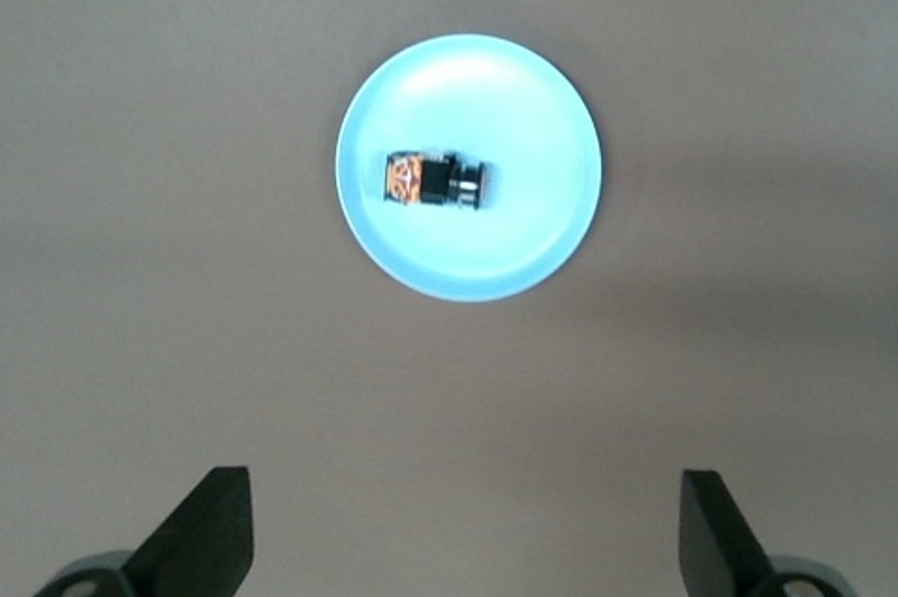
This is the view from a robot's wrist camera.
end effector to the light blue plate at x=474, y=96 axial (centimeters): 35.8
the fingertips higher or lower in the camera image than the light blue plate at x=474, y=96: lower
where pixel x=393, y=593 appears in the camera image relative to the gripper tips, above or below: below
